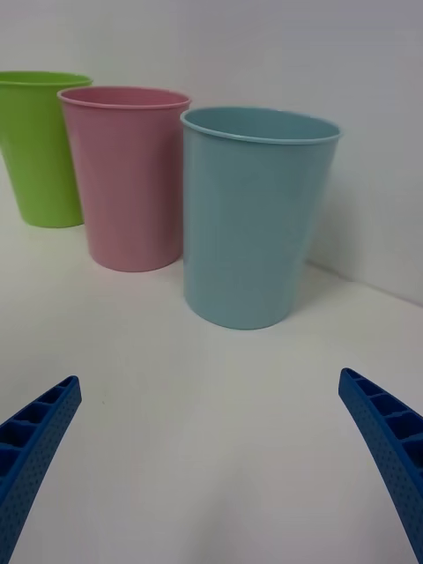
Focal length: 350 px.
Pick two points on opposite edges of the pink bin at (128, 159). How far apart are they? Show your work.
Real size ≈ 26.5 cm
Opposite edges: (119, 269), (124, 87)
Size in pixels = √((124 − 119)² + (269 − 87)²) = 182 px
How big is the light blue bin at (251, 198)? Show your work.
Real size ≈ 26.4 cm
Opposite edges: (261, 108), (261, 327)
Size in pixels = 327 − 108 = 219 px
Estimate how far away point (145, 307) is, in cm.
44.2
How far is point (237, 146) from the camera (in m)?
0.293
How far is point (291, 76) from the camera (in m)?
0.434
